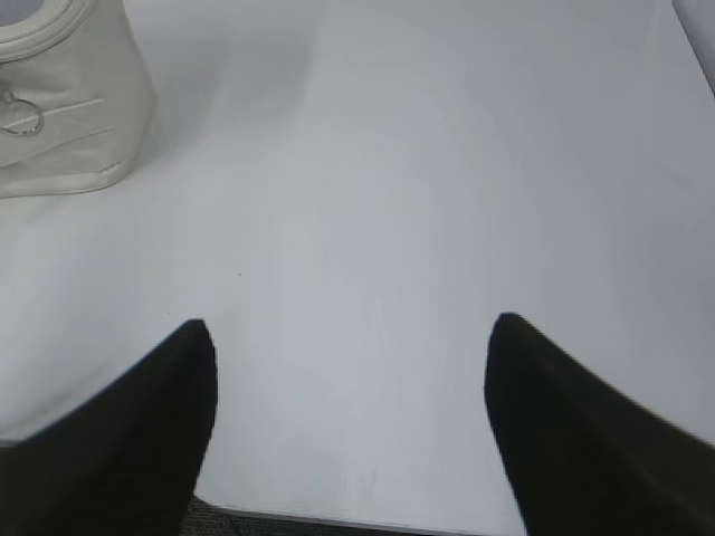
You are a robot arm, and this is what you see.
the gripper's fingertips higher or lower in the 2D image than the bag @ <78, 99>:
lower
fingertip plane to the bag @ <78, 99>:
10.9 inches
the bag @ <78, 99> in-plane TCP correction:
6.9 inches to the left / 0.4 inches up
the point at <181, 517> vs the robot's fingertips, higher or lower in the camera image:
lower
